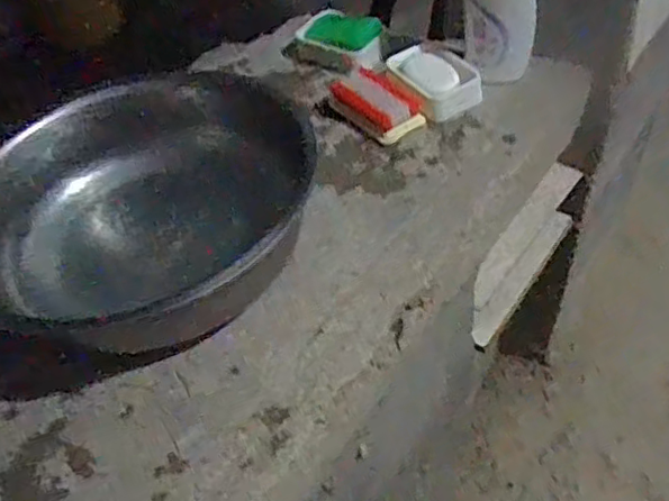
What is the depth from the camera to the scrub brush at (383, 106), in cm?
82.5
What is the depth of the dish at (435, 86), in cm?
83.2
